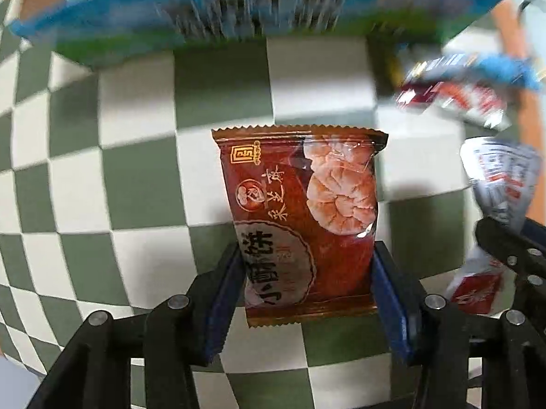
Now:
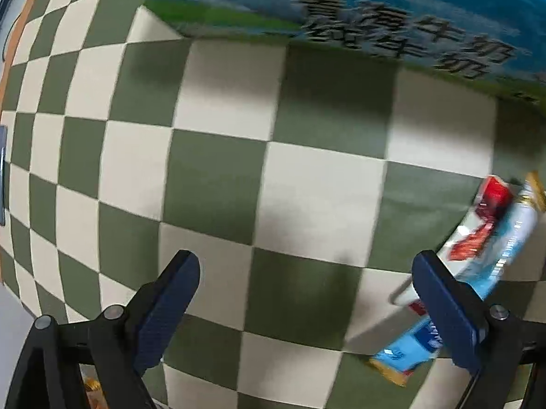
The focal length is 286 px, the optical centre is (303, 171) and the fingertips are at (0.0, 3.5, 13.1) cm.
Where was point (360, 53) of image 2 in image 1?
[231, 39]
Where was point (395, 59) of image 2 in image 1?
[259, 34]
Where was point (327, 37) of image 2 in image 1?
[199, 35]
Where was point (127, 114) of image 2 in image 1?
[63, 149]
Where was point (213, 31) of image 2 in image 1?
[113, 58]
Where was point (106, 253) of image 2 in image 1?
[77, 279]
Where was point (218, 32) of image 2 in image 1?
[117, 58]
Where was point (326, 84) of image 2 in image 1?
[210, 74]
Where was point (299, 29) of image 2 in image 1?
[177, 36]
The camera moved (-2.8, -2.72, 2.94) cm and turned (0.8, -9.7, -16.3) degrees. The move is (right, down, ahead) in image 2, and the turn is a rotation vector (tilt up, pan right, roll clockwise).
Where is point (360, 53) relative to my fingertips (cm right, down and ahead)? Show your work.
Match in image 1: (231, 39)
Lens distortion: too large to triangulate
Depth by eye ≈ 17.4 cm
Right of the camera ≈ 3.8 cm
Down from the camera ≈ -7.8 cm
Offset = (right, down, depth) − fingertips = (3.8, -7.8, 17.4) − (0.0, 3.5, 13.1) = (3.8, -11.3, 4.3) cm
Between the fingers? no
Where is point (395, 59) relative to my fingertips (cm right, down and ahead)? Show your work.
Match in image 1: (259, 34)
Lens distortion: too large to triangulate
Depth by eye ≈ 17.0 cm
Right of the camera ≈ 6.1 cm
Down from the camera ≈ -7.4 cm
Offset = (right, down, depth) − fingertips = (6.1, -7.4, 17.0) − (0.0, 3.5, 13.1) = (6.1, -10.9, 3.9) cm
Between the fingers? no
